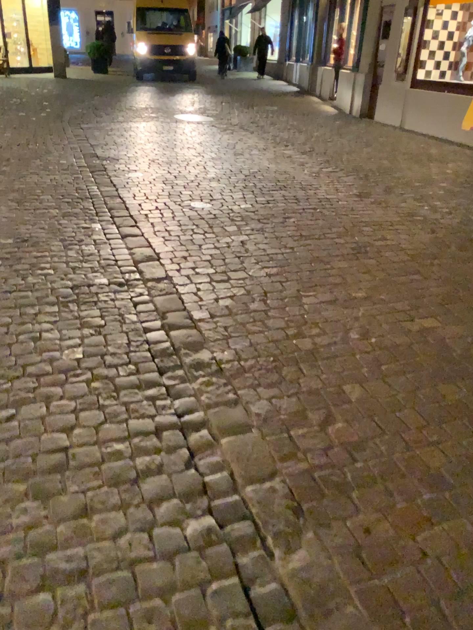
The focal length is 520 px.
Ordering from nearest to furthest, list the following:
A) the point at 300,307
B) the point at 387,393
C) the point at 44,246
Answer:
1. the point at 387,393
2. the point at 300,307
3. the point at 44,246

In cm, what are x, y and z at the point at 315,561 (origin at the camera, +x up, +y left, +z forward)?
(-71, -22, 146)

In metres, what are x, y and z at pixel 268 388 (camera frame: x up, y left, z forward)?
(-0.34, -0.14, 2.19)

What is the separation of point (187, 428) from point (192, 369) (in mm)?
395

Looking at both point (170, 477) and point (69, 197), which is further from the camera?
point (69, 197)

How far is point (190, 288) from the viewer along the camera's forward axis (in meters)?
3.03

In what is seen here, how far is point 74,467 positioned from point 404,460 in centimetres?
113

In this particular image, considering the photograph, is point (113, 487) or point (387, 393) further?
point (387, 393)

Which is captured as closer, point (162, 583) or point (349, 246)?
point (162, 583)

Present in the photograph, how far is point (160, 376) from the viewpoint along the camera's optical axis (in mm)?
2232

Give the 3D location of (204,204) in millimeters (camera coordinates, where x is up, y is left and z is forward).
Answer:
(913, 273, 4578)

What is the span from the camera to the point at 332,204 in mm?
4781

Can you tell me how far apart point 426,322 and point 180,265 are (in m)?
1.51

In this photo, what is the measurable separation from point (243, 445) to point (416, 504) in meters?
0.60

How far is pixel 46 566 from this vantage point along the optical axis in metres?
1.38

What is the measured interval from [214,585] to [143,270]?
214 cm

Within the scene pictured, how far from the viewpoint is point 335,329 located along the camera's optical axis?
264 cm

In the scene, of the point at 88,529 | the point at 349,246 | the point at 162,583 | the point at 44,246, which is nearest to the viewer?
the point at 162,583

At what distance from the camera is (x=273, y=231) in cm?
402

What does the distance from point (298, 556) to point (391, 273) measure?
2260mm

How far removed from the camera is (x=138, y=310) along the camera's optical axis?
108 inches

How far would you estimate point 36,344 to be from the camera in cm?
238

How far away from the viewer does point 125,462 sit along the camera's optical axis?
1.76 meters
